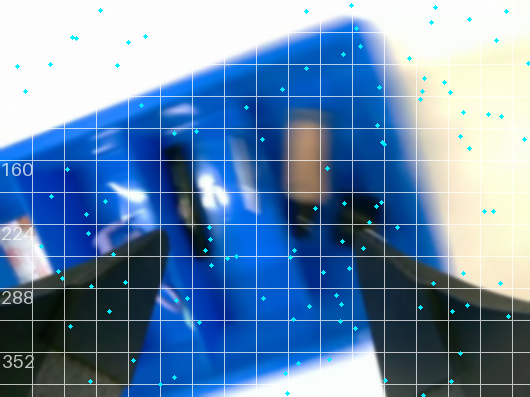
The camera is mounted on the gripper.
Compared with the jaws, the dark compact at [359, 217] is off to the right.
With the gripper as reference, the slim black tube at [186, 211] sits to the left.
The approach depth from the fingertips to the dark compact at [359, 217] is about 60 mm.
